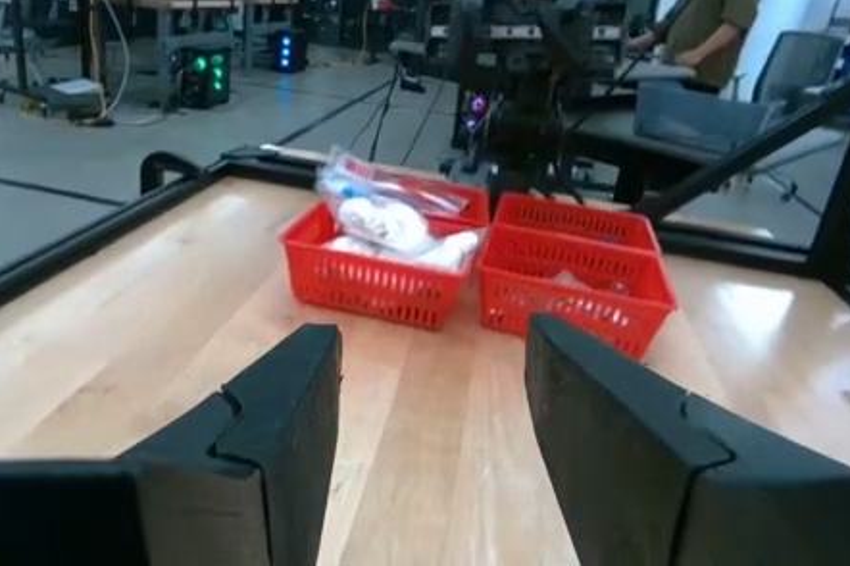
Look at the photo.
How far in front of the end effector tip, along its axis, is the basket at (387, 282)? It's 34.7 centimeters.
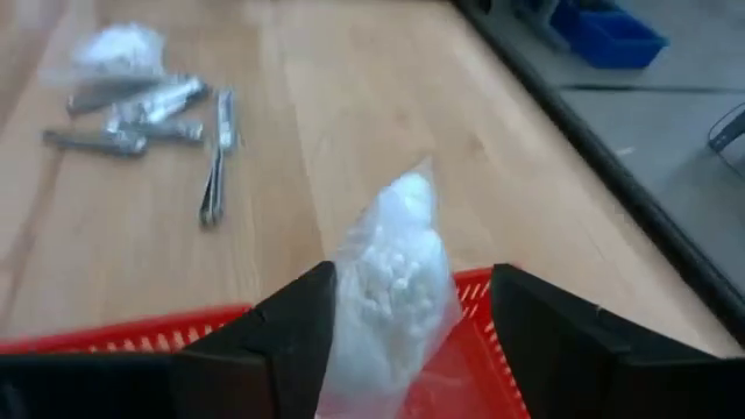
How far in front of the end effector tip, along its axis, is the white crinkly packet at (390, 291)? It's 1.1 centimeters.
